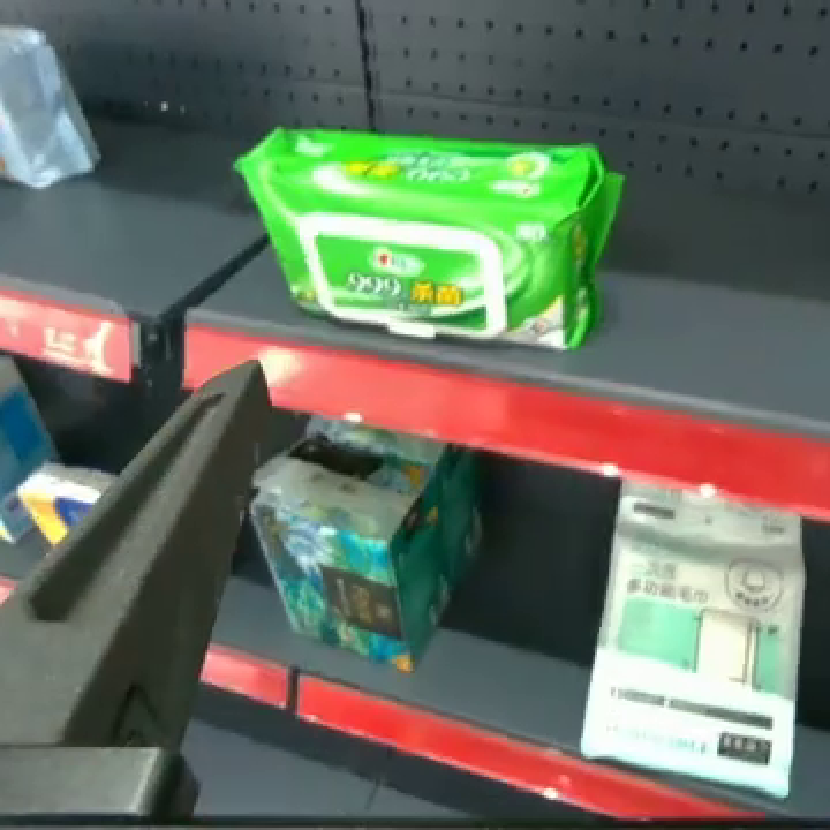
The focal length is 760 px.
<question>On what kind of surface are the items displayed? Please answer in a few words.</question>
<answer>Dark shelves with red front edges</answer>
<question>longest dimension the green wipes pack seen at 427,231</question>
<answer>7.2 inches.</answer>
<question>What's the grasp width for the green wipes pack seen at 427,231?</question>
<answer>4.3 inches.</answer>
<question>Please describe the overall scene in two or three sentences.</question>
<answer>The image shows dark shelving with red front edges and a perforated back panel, holding several packaged goods. A bright green pack with a white-framed lid sits on the upper shelf, while a teal floral box and a white and mint package stand on the shelf below. A dark gripper finger extends into view from the lower left, and other packages are partly visible along the left side.</answer>
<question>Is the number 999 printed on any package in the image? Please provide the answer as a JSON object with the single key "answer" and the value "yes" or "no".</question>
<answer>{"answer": "yes"}</answer>
